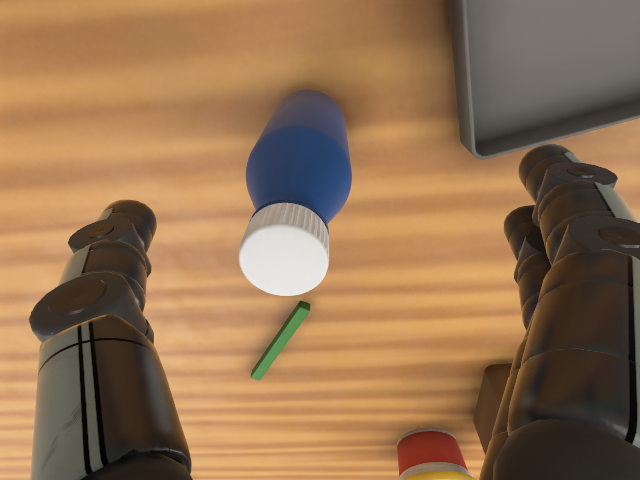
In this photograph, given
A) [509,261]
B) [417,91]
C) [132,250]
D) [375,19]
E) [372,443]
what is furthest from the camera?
[372,443]

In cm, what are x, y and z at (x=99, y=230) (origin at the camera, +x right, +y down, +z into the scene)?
(-6.9, -0.3, 10.7)

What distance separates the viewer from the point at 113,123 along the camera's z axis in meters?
0.263

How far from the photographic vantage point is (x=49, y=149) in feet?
0.904

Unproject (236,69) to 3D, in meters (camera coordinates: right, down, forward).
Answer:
(-0.059, -0.120, 0.239)

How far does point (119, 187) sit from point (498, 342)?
422 mm

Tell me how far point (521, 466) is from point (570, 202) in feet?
0.220

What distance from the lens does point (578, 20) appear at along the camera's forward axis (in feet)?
0.709

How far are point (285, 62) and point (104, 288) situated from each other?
208 millimetres

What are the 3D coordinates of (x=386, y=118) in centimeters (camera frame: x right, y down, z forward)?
(5.0, -9.1, 25.5)

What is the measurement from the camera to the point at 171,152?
274 mm

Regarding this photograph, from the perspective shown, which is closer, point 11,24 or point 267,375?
point 11,24

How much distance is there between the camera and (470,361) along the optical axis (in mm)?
410

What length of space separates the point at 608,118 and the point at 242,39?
0.252m

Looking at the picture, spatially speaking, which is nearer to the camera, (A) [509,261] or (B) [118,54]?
(B) [118,54]

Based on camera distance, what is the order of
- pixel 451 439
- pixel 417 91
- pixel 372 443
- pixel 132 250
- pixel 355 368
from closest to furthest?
1. pixel 132 250
2. pixel 417 91
3. pixel 355 368
4. pixel 451 439
5. pixel 372 443

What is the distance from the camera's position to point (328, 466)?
0.571 meters

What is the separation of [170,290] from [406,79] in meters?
0.299

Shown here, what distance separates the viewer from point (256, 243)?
0.377 ft

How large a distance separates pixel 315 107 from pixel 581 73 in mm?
188

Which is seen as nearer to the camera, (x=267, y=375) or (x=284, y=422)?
(x=267, y=375)

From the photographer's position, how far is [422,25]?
0.729ft

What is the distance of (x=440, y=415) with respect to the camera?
47.7 cm
